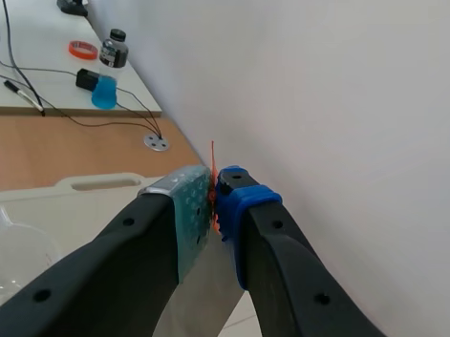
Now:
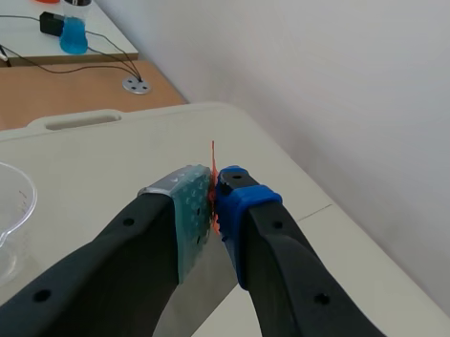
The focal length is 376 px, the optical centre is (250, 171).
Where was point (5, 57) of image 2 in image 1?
[41, 108]
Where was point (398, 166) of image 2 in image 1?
[395, 249]
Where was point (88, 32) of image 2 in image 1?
[118, 89]
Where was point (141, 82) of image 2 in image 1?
[161, 140]
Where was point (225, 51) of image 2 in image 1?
[242, 120]
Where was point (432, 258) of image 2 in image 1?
out of view
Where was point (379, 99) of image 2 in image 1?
[381, 184]
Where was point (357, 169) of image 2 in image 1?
[357, 247]
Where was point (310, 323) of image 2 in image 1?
on the gripper
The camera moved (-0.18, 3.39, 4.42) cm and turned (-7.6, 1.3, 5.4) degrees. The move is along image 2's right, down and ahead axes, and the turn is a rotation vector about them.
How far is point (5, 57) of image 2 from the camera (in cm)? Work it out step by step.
In image 1: (41, 108)
Lens distortion: too large to triangulate
Depth ≈ 87.1 cm
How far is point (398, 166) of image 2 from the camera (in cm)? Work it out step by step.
In image 1: (395, 249)
Lens distortion: small
Corrected for the turn = (395, 249) rotated by (7.6, -1.3, -5.4) degrees = (387, 185)
Shift in y = 185 - 166 = 19 px
Pixels from centre = 185 - 171 = 14 px
Depth = (focal length × move down - pixels from centre × move ahead) / shift = (376 × 3.39 - 14 × 4.42) / 19 = (1274.64 - 61.88) / 19 = 1212.76 / 19 = 63.8 cm
